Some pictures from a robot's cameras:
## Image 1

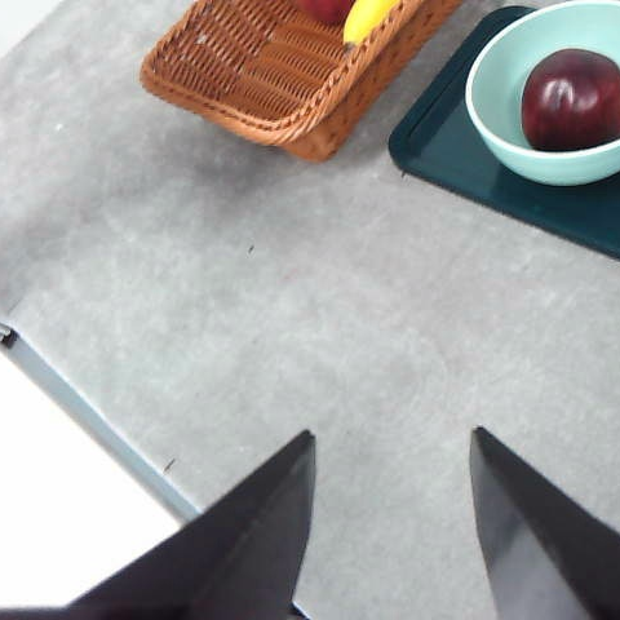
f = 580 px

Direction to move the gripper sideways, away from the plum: left.
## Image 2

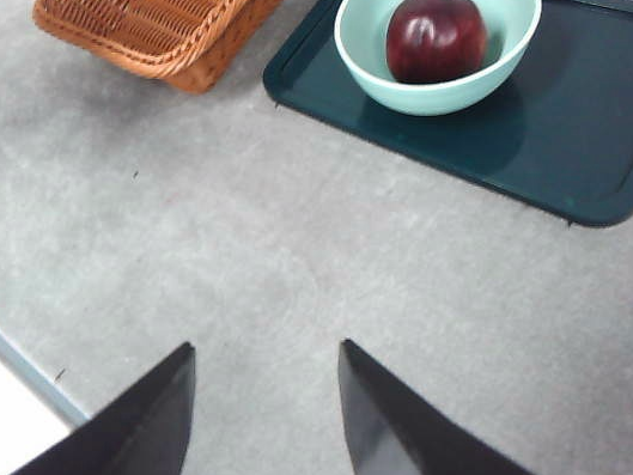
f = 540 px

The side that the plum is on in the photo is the right.
